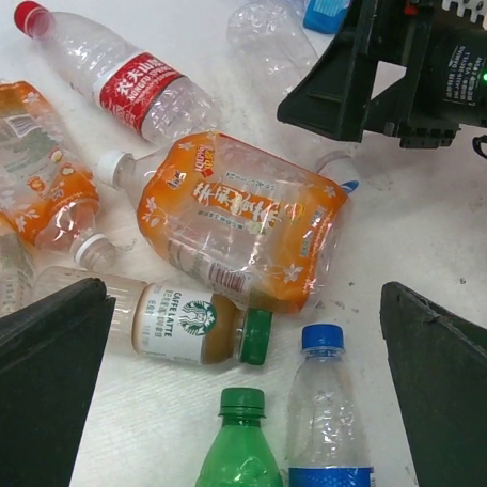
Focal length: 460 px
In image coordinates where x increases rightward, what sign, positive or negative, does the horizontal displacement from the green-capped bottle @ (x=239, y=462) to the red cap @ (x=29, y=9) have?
negative
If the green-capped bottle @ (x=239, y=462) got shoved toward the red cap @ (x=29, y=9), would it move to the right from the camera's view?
no
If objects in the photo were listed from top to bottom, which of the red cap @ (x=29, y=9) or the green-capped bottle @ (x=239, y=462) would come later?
the green-capped bottle
